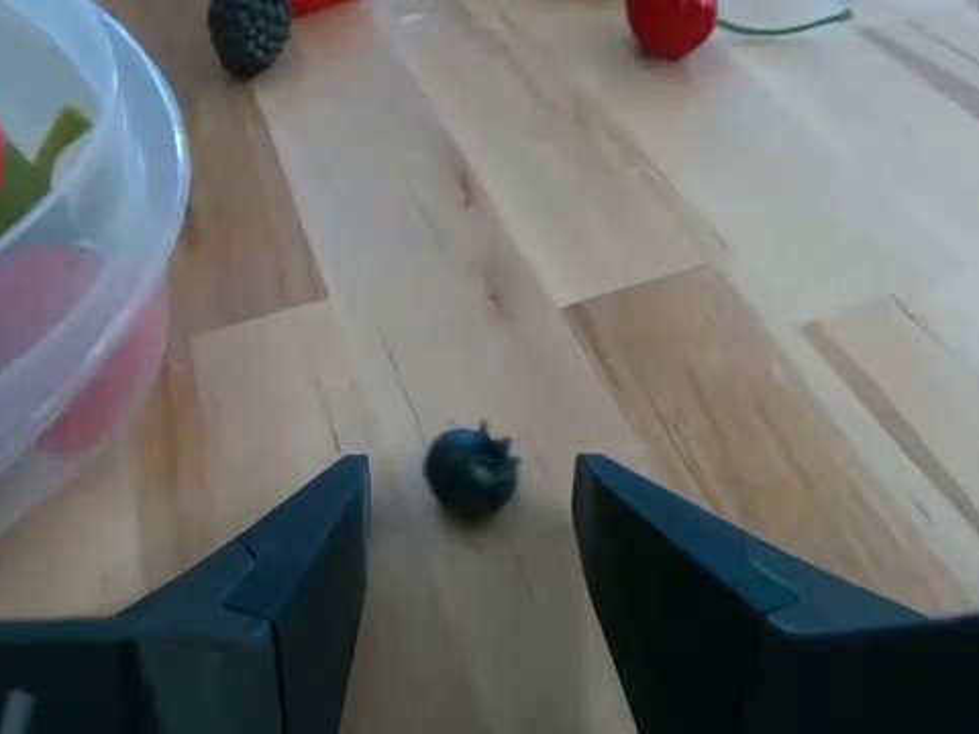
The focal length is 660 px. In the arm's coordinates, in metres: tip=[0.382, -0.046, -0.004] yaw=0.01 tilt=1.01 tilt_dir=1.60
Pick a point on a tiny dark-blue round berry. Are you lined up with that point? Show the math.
Tiny dark-blue round berry: at (472, 469)
Going straight down, the gripper lands at: (484, 482)
Offset right in the image ≈ -0.002 m
Offset up in the image ≈ 0.001 m
Image right, in the arm's axes = (cos(yaw), sin(yaw)) = (cos(0.01), sin(0.01)) = (1.000, 0.010)
Image up, in the arm's axes = (-sin(yaw), cos(yaw)) = (-0.010, 1.000)
Move = offset right * image right + offset up * image up = -0.002 * (1.000, 0.010) + 0.001 * (-0.010, 1.000) = (-0.002, 0.001) m
New position = tip + move = (0.382, -0.046) + (-0.002, 0.001) = (0.380, -0.045) m
Distance to move = sqrt((-0.002)^2 + 0.001^2) = 0.002 m
Lined up (within 0.02 m)? 0.002 < 0.02, so yes
